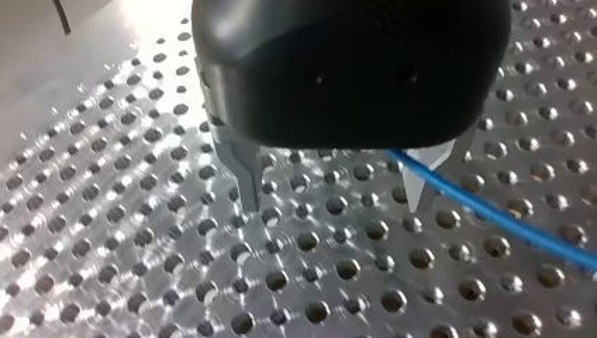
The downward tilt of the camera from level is 56 deg.
